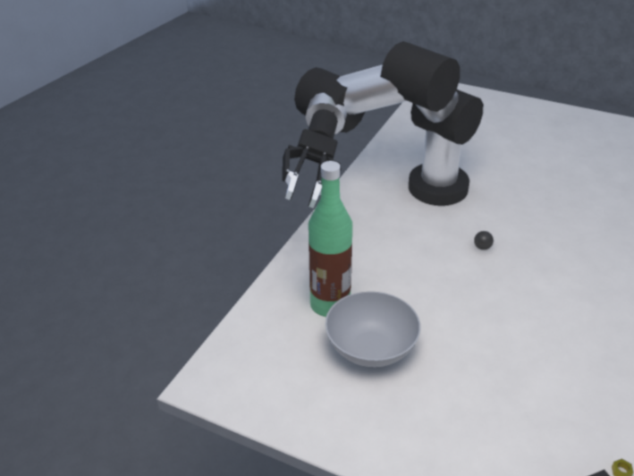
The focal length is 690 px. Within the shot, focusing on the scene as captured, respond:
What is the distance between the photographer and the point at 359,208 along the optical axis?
1.520 m

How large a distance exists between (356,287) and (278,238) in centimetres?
151.9

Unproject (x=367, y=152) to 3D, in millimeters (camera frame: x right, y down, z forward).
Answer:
(124, -211, 1704)

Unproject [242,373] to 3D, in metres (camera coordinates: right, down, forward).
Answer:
(-0.124, 0.226, 1.160)

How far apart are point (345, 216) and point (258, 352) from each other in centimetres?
28.0

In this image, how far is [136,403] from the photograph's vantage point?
2.178 metres

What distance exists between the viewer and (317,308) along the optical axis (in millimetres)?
1256

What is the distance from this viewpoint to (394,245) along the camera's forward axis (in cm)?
141.9

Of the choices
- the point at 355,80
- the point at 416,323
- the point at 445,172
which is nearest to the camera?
the point at 416,323

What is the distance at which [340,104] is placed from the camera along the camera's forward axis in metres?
1.372

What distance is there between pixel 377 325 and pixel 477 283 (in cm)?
23.1

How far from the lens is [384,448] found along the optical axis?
104.3 cm

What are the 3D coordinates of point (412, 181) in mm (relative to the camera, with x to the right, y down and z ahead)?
(214, -127, 1541)

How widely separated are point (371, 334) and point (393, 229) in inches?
12.28

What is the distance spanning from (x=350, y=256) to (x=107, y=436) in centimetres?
125.5

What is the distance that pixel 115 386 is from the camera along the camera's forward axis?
7.332ft

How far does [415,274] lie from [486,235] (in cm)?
16.9

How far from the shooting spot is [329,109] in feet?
4.488

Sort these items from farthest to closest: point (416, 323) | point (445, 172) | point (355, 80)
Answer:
point (445, 172), point (355, 80), point (416, 323)

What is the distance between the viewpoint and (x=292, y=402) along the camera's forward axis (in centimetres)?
111.3

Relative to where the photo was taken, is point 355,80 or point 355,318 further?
point 355,80

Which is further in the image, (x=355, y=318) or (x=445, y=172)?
(x=445, y=172)
